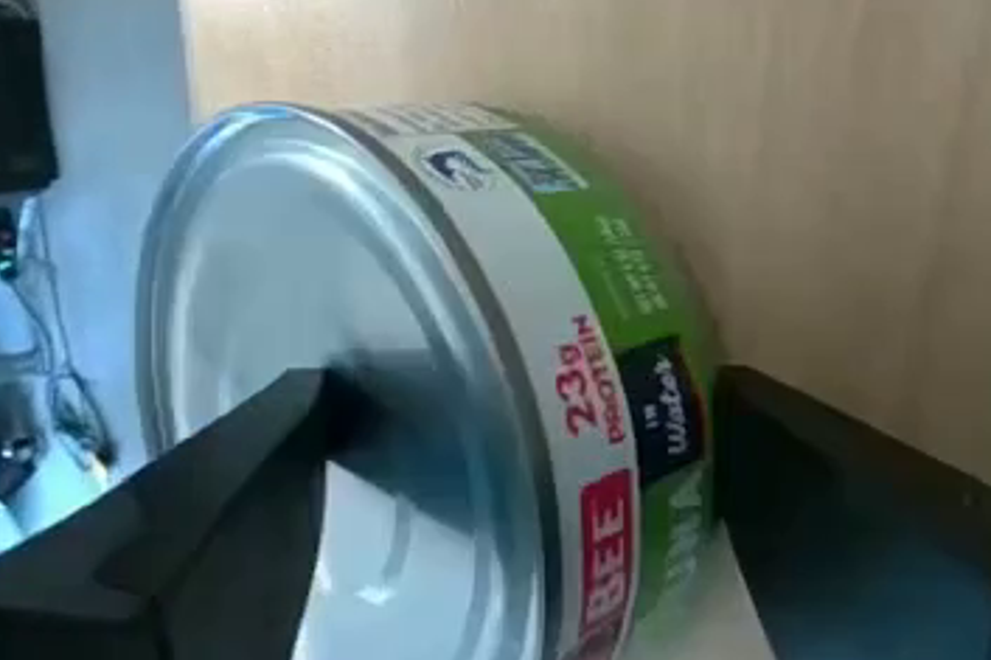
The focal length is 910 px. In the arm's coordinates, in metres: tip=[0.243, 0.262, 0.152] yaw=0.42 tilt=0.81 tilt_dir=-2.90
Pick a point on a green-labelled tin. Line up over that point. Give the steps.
Green-labelled tin: pixel (473, 417)
Where the gripper would land: (533, 414)
Offset right in the picture ≈ 0.009 m, ignoring height (the point only appears left of the landing spot because of the viewpoint)
Offset up in the picture ≈ 0.007 m
Picture right, in the arm's axes = (cos(yaw), sin(yaw)) = (cos(0.42), sin(0.42)) = (0.913, 0.408)
Picture up, in the arm's axes = (-sin(yaw), cos(yaw)) = (-0.408, 0.913)
Move = offset right × picture right + offset up × picture up = 0.009 × (0.913, 0.408) + 0.007 × (-0.408, 0.913) = (0.005, 0.010) m
Goal = tip + move = (0.243, 0.262) + (0.005, 0.010) = (0.248, 0.272) m
Length of the move = √(0.005² + 0.010²) = 0.011 m
Lined up to begin with (within 0.02 m)? 0.011 < 0.02, so yes
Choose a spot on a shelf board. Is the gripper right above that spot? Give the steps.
Shelf board: pixel (950, 77)
Where the gripper would land: (533, 414)
Offset right in the picture ≈ 0.038 m
Offset up in the picture ≈ 0.040 m
Picture right, in the arm's axes = (cos(yaw), sin(yaw)) = (cos(0.42), sin(0.42)) = (0.913, 0.408)
Picture up, in the arm's axes = (-sin(yaw), cos(yaw)) = (-0.408, 0.913)
Move = offset right × picture right + offset up × picture up = 0.038 × (0.913, 0.408) + 0.040 × (-0.408, 0.913) = (0.018, 0.052) m
Goal = tip + move = (0.243, 0.262) + (0.018, 0.052) = (0.261, 0.314) m
Length of the move = √(0.018² + 0.052²) = 0.055 m
Lined up (within 0.02 m)? 0.055 ≥ 0.02, so no
